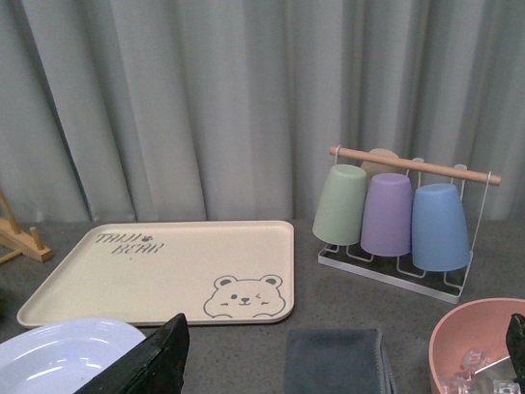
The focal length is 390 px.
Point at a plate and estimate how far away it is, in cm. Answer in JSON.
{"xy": [213, 271], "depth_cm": 63.0}
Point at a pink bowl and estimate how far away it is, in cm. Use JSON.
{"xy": [477, 324], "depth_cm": 41.9}
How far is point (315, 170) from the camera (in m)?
0.759
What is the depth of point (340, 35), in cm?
62.4
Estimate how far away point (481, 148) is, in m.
0.761
